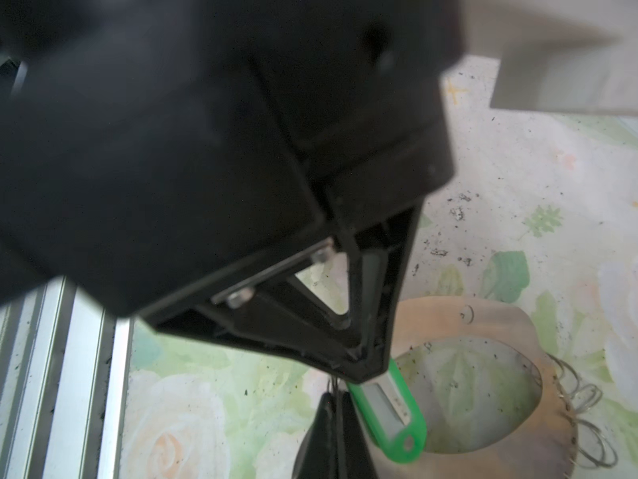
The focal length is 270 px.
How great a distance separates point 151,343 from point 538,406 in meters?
0.251

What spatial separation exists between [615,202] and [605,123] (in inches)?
3.28

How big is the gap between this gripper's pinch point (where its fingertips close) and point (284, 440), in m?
0.090

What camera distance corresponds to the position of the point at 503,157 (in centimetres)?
23.0

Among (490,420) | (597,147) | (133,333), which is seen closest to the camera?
(490,420)

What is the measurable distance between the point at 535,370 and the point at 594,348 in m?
0.048

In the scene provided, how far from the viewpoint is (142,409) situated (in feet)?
0.549

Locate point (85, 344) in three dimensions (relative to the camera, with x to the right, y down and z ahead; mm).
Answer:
(-154, 65, 185)

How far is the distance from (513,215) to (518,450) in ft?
0.500

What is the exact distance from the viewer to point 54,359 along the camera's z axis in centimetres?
18.3

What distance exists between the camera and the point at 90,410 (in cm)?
17.0

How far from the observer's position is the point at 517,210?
0.688 ft

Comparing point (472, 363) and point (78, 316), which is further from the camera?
point (78, 316)

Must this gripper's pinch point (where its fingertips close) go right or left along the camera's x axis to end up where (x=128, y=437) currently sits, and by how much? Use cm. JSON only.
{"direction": "left", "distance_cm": 12.0}

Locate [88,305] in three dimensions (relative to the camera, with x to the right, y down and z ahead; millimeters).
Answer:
(-160, 43, 196)

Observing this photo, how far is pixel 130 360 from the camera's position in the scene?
0.179m

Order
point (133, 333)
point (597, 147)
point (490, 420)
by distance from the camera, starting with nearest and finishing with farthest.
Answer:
point (490, 420) → point (133, 333) → point (597, 147)

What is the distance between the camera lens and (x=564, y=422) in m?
0.150

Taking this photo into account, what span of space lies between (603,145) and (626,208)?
6.0 centimetres

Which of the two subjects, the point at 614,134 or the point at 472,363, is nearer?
the point at 472,363

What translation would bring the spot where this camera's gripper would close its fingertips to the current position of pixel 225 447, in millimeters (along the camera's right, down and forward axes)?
(-61, 60, 64)

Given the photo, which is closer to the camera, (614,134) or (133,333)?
(133,333)

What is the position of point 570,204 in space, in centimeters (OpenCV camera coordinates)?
(20.9, -2.7, 21.0)

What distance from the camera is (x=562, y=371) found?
164 mm

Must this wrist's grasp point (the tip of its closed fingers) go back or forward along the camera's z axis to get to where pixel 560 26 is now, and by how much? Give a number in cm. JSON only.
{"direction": "back", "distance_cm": 4.2}

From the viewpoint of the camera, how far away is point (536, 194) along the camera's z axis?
21.4cm

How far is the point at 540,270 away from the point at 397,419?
0.540 feet
